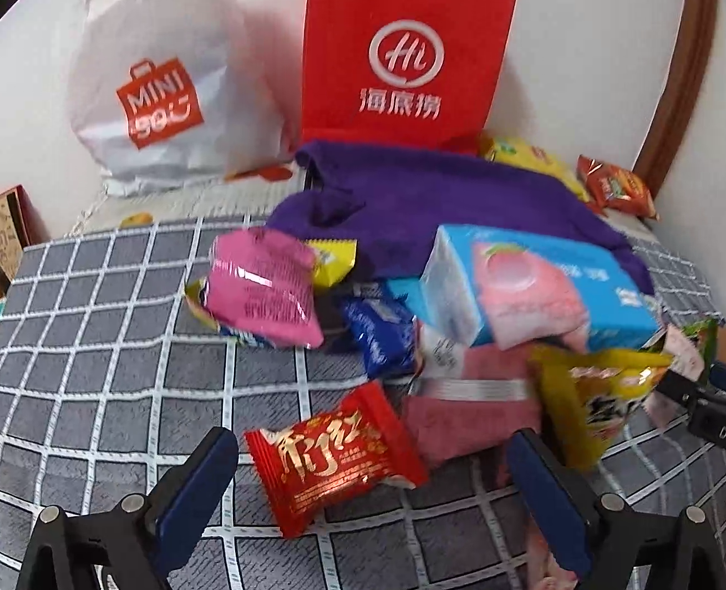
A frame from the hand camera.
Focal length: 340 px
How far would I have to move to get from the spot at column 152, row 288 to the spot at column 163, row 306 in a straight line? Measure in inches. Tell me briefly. I'd say 1.0 inches.
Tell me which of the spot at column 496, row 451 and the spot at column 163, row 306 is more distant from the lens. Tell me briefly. Farther: the spot at column 163, row 306
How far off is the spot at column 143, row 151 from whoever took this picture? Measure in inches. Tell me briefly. Depth: 11.9 inches.
